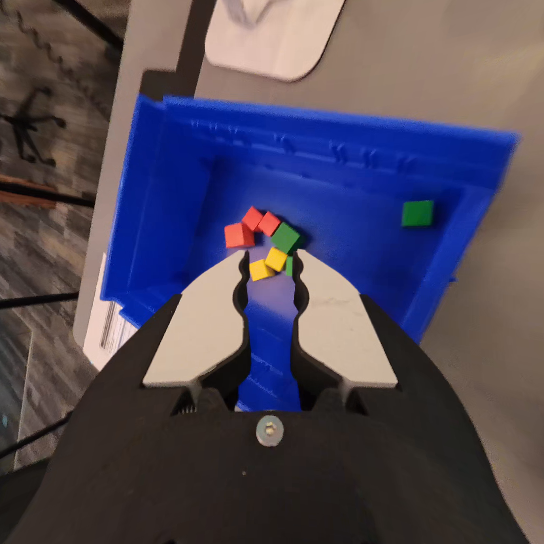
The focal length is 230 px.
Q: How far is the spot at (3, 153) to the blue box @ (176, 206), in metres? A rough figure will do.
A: 3.78 m
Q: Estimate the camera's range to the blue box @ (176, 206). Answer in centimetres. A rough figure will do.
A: 28 cm
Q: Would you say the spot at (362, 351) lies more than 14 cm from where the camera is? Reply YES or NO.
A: NO
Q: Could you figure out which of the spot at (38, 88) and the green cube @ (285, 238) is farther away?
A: the spot at (38, 88)
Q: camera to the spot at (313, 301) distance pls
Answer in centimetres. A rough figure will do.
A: 9 cm
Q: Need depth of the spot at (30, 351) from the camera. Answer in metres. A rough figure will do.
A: 2.43 m
